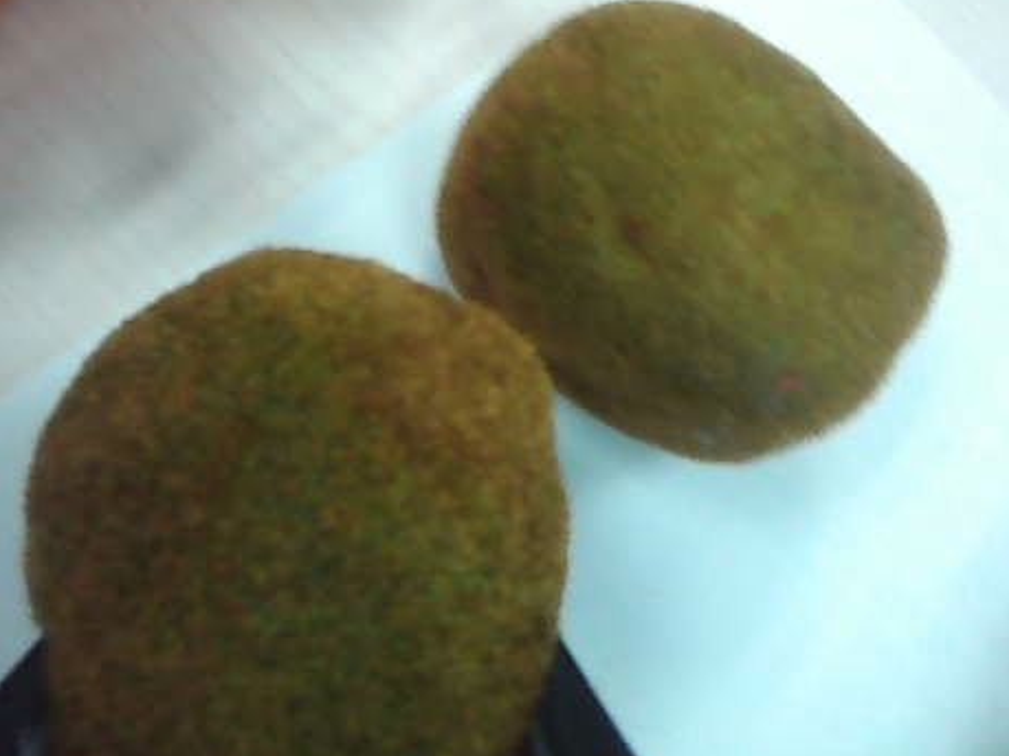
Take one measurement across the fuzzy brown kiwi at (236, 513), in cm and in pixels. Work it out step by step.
True size ≈ 4.9 cm
Edges: (25, 513), (566, 513)
Apparent size = 566 − 25 = 541 px
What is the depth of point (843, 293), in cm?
12.5
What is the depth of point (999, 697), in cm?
15.9
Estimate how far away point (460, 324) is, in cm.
9.6
